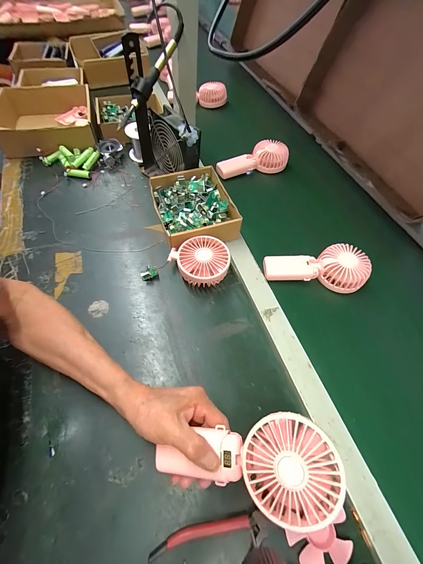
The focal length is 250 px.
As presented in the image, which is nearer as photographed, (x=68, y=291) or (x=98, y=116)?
(x=68, y=291)

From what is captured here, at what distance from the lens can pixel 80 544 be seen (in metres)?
0.275

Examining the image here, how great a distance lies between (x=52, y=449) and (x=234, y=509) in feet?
0.745

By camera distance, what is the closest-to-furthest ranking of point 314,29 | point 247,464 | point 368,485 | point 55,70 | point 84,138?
point 247,464, point 368,485, point 84,138, point 55,70, point 314,29

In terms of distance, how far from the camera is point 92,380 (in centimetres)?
30.8

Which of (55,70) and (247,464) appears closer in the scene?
(247,464)

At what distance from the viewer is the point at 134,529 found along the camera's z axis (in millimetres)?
284

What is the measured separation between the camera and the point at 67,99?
2.262ft

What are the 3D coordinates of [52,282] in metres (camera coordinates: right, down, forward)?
(-0.269, 0.001, 0.424)

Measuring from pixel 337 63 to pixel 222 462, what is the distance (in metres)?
0.946

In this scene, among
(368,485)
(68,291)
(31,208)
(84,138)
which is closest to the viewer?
(368,485)

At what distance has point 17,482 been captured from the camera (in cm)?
29.0

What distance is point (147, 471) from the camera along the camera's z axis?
30.7 centimetres

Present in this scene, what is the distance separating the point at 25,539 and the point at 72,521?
0.045 meters

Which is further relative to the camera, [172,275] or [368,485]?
[172,275]

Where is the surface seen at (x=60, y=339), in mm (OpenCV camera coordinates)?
(-192, 73, 319)

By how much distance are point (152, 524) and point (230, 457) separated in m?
0.131

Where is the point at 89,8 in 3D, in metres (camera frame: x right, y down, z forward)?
(-0.457, -1.023, 0.928)

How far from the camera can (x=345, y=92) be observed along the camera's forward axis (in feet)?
2.353

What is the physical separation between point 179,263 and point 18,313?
0.748 feet

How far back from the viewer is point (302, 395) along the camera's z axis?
0.359 metres

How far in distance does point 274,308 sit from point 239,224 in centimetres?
16.2

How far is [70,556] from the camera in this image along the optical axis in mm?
270
